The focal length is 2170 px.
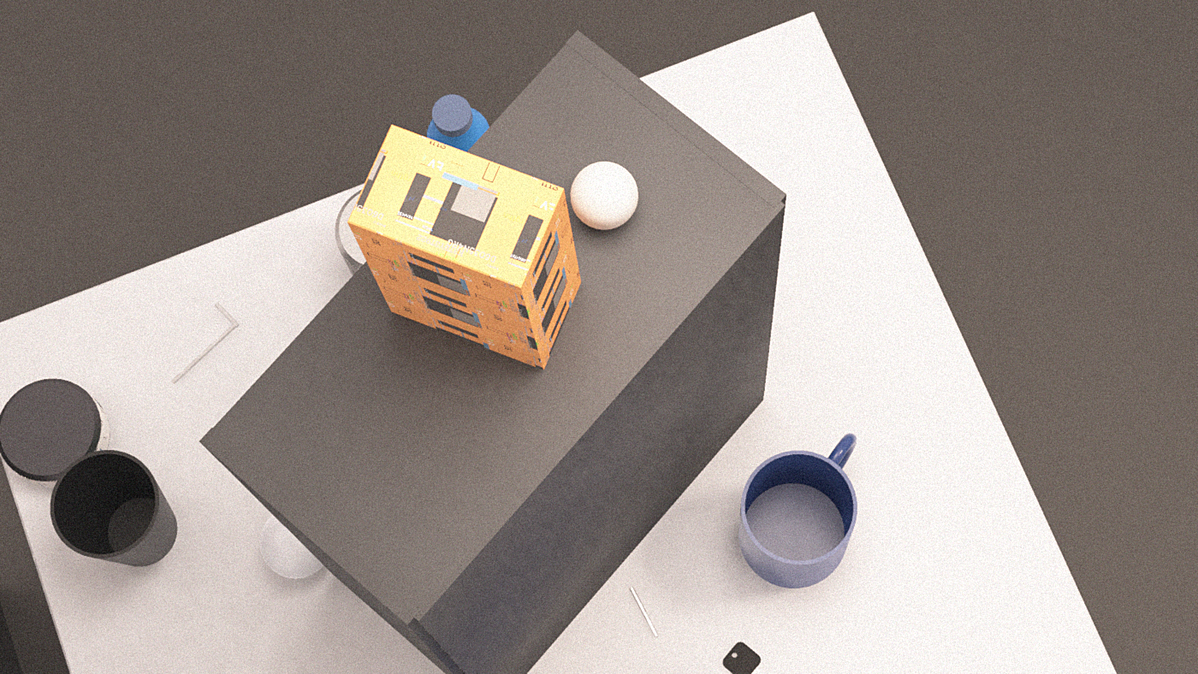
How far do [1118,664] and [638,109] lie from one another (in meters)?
1.411

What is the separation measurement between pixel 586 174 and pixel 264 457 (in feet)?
0.817

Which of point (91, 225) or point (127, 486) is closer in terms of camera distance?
point (127, 486)

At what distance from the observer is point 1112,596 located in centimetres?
251.6

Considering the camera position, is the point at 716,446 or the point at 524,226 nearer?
the point at 524,226

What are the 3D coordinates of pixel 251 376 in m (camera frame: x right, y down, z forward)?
(-0.285, 0.033, 1.781)

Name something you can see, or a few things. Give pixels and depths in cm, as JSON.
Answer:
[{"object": "can", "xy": [50, 429], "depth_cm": 174.1}, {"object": "key", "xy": [742, 660], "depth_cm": 169.8}]

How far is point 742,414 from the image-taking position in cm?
171.4

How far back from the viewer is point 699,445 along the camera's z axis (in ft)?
5.386

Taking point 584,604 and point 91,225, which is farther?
point 91,225

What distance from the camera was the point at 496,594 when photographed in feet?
4.507

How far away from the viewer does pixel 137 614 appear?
1.733 meters

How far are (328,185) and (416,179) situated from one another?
159.1 cm

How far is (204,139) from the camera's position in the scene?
272.1 cm

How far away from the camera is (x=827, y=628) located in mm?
1705

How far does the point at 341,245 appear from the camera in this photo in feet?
5.553

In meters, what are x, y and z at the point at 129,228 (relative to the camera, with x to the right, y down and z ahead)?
(-0.582, -0.134, 2.693)

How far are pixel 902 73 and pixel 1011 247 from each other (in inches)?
10.25
